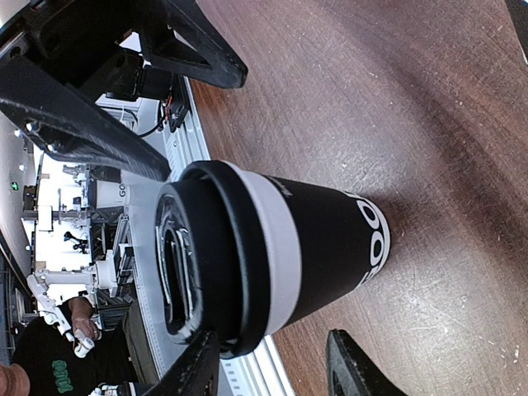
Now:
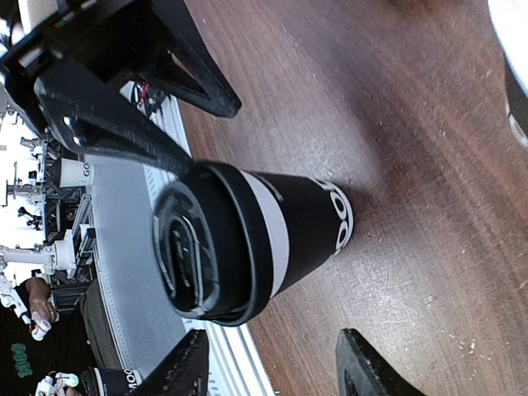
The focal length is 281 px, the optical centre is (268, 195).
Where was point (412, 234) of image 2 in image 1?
[438, 224]
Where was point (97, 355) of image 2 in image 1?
[139, 372]
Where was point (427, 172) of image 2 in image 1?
[447, 149]
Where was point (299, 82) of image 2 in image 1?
[306, 76]
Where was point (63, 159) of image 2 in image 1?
[98, 181]
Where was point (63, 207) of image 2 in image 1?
[108, 230]
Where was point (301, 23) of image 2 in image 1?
[302, 17]
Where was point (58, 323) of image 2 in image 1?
[100, 341]
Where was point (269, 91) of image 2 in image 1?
[278, 90]
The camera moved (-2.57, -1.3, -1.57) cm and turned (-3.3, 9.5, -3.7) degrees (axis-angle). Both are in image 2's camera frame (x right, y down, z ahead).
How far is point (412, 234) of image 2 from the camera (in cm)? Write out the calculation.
Match in image 1: (438, 224)
Lens distortion: too large to triangulate
Depth ≈ 17.3 cm
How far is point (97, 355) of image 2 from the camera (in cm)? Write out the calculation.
Match in image 1: (139, 372)
Lens distortion: too large to triangulate
Depth ≈ 73.2 cm
